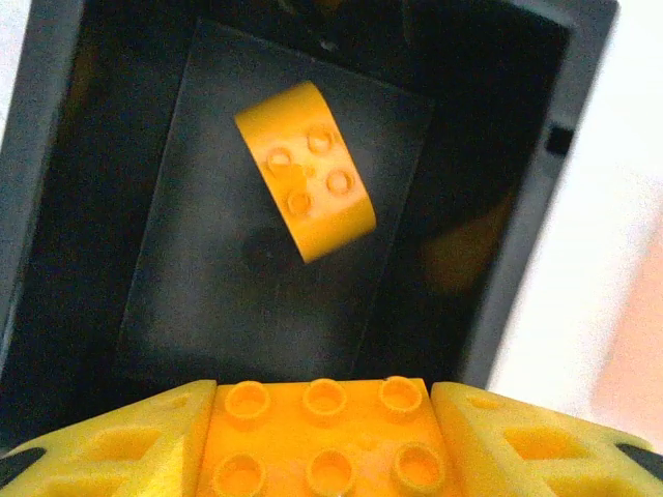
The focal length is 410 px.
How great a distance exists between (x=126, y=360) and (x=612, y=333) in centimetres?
22.4

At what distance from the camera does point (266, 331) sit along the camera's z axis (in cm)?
17.2

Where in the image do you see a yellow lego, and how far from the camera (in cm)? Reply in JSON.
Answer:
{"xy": [321, 430], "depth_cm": 7.7}

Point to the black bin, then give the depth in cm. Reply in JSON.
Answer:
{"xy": [518, 207], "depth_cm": 10.0}

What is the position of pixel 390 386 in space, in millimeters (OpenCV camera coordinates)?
(13, 28, 84)

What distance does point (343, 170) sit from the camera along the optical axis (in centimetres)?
14.0

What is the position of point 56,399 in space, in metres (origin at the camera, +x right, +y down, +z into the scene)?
(-0.081, 0.045, 0.121)

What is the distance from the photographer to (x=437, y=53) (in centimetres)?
12.9

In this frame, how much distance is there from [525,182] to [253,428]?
84mm

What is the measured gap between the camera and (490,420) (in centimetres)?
7.0

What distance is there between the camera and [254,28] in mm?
149

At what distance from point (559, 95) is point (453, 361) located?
7.2 cm

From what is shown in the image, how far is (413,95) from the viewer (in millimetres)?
166

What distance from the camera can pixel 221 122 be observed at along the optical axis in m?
0.158

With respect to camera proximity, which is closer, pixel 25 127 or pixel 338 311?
pixel 25 127

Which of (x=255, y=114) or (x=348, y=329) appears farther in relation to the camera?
(x=348, y=329)

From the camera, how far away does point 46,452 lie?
0.202 ft

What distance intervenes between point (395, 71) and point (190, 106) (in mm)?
79

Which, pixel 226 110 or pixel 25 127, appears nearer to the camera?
pixel 25 127
